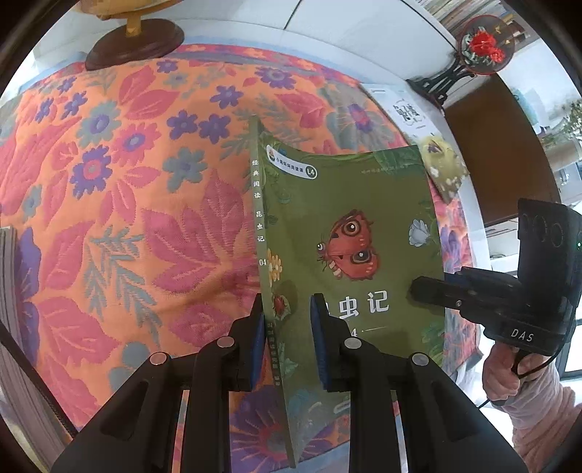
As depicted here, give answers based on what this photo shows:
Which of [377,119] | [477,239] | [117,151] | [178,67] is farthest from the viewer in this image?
[477,239]

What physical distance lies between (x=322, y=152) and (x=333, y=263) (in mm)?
113

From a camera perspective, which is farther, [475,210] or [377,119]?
[475,210]

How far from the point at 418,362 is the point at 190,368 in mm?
82

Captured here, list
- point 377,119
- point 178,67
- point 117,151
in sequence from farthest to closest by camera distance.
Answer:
point 377,119, point 178,67, point 117,151

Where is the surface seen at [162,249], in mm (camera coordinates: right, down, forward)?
(-84, 5, 133)

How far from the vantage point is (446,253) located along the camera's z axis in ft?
0.858

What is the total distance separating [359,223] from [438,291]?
0.275ft

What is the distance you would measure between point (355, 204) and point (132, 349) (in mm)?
199

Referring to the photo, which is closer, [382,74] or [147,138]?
[147,138]

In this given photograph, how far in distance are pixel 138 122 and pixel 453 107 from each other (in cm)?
73.8

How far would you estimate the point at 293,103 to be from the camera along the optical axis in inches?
8.10

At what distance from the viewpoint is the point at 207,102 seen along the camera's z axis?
0.167m

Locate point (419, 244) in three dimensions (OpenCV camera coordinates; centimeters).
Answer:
(10.4, 0.2, 15.6)

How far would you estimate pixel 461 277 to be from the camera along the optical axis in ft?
0.457

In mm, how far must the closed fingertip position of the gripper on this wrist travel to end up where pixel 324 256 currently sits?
43

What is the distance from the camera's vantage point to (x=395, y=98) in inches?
12.13

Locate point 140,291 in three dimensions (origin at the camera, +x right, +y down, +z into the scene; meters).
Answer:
(-0.097, 0.032, 0.121)

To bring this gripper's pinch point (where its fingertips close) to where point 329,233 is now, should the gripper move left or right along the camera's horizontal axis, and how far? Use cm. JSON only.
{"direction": "right", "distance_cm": 3.0}

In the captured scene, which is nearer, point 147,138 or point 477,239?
point 147,138

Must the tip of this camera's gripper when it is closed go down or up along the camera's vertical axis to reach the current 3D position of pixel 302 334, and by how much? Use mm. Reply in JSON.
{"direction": "down", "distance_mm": 22}

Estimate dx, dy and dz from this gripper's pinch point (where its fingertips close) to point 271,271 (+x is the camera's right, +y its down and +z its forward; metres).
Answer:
(-0.008, -0.020, -0.015)

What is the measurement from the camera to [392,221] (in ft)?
0.545

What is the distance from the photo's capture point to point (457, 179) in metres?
0.306

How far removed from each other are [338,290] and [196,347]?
10.7 centimetres

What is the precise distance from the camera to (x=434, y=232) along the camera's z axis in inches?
6.09

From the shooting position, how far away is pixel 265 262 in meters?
0.114
